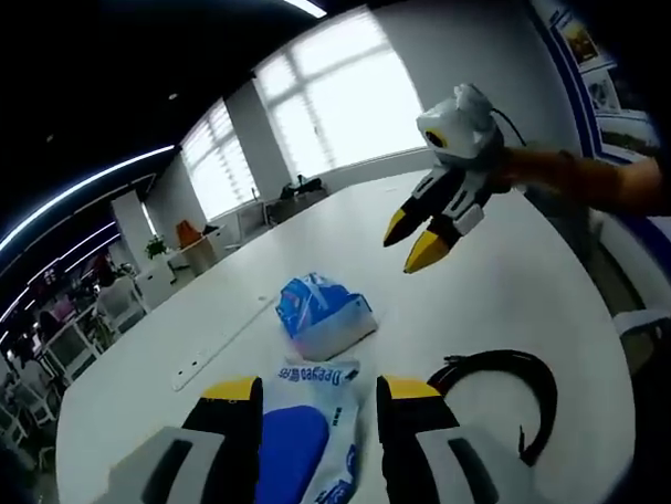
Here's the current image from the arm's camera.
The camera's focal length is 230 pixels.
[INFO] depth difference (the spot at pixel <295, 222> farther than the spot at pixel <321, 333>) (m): 0.923
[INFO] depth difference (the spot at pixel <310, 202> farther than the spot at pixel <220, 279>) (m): 1.802
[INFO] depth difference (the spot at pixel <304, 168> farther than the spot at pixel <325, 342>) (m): 2.611
